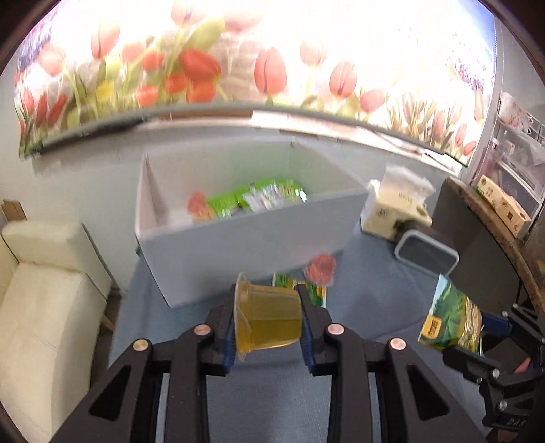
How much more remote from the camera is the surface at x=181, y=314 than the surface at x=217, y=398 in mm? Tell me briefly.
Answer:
64 mm more distance.
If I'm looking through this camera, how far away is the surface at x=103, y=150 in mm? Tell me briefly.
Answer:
365 mm, roughly.
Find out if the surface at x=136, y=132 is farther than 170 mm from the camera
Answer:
yes
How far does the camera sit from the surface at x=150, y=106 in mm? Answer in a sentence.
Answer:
It's roughly 292 mm from the lens.
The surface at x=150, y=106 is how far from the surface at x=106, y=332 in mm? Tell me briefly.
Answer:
roughly 901 mm
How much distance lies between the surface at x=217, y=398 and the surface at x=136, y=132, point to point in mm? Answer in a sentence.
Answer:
It comes to 509 mm.
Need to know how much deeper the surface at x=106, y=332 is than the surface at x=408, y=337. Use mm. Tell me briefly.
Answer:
About 417 mm further away.
